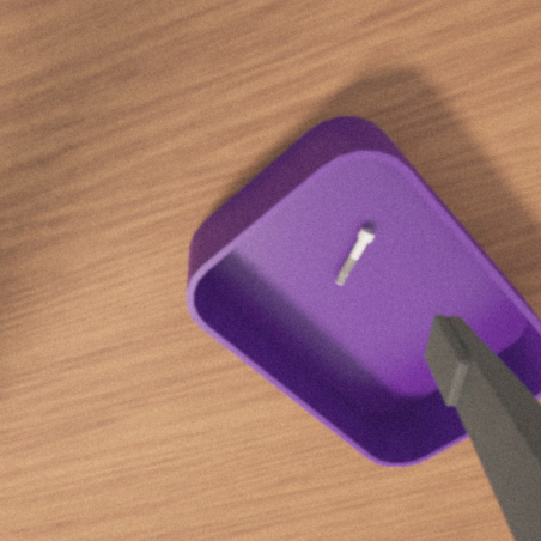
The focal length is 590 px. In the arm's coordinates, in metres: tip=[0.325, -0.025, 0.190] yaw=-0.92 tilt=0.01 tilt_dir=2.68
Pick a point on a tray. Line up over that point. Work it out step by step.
Tray: at (378, 304)
Where the gripper would land: (210, 132)
Gap right in the image ≈ 0.078 m
Gap up in the image ≈ -0.083 m
Image right, in the arm's axes = (cos(yaw), sin(yaw)) = (cos(-0.92), sin(-0.92)) = (0.606, -0.796)
Image up, in the arm's axes = (-sin(yaw), cos(yaw)) = (0.796, 0.606)
Move = gap right · image right + gap up · image up = 0.078 · (0.606, -0.796) + (-0.083) · (0.796, 0.606) = (-0.019, -0.112) m
Goal = tip + move = (0.325, -0.025) + (-0.019, -0.112) = (0.306, -0.137) m
Distance to move = √((-0.019)² + (-0.112)²) = 0.114 m
Lined up before moving (within 0.02 m)? 0.114 ≥ 0.02, so no
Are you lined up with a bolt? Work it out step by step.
Bolt: at (356, 254)
Where the gripper would land: (210, 132)
Gap right in the image ≈ 0.062 m
Gap up in the image ≈ -0.052 m
Image right, in the arm's axes = (cos(yaw), sin(yaw)) = (cos(-0.92), sin(-0.92)) = (0.606, -0.796)
Image up, in the arm's axes = (-sin(yaw), cos(yaw)) = (0.796, 0.606)
Move = gap right · image right + gap up · image up = 0.062 · (0.606, -0.796) + (-0.052) · (0.796, 0.606) = (-0.004, -0.081) m
Goal = tip + move = (0.325, -0.025) + (-0.004, -0.081) = (0.321, -0.106) m
Distance to move = √((-0.004)² + (-0.081)²) = 0.081 m
Lined up (within 0.02 m)? 0.081 ≥ 0.02, so no
